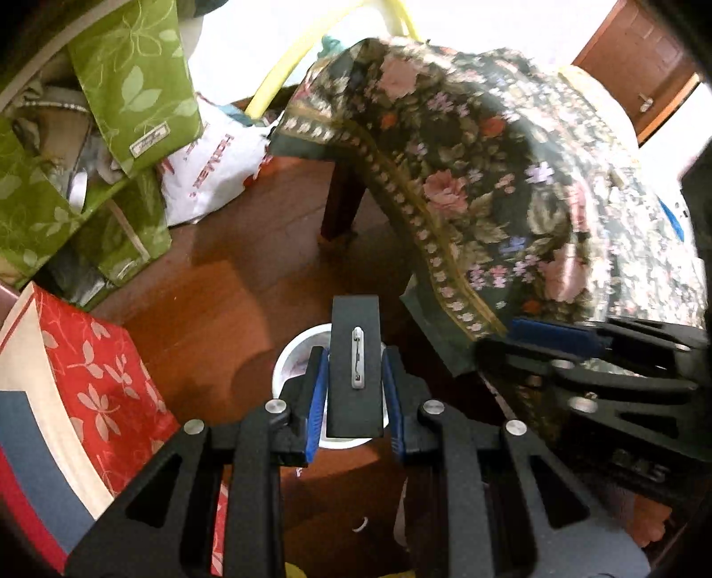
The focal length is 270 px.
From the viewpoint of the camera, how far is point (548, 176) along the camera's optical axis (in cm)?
18.3

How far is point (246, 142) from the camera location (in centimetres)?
54.5

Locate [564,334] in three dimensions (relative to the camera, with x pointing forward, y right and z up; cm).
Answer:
(10.9, 10.7, -2.5)

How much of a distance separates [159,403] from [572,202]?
0.72 meters

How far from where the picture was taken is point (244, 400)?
496mm

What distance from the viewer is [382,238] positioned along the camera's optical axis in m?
0.70

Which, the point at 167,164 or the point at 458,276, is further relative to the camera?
the point at 167,164

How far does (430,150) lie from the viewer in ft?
0.83

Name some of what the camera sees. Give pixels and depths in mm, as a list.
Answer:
- black clip [355,367]: 117 mm

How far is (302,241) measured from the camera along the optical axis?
2.137ft

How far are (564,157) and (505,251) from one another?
114 millimetres

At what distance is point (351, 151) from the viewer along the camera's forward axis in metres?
0.34

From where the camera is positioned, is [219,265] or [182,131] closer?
[182,131]

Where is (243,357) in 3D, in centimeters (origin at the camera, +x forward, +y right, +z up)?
(52.7, -23.8, -14.8)

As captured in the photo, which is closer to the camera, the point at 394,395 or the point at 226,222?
the point at 394,395

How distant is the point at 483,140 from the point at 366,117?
152 millimetres

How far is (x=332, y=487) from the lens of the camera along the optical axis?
46.6 cm

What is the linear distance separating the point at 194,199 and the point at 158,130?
33.6 cm
